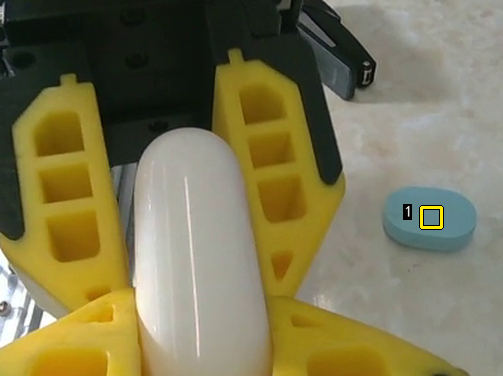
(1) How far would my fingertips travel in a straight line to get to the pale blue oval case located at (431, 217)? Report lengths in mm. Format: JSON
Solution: {"answer_mm": 298}
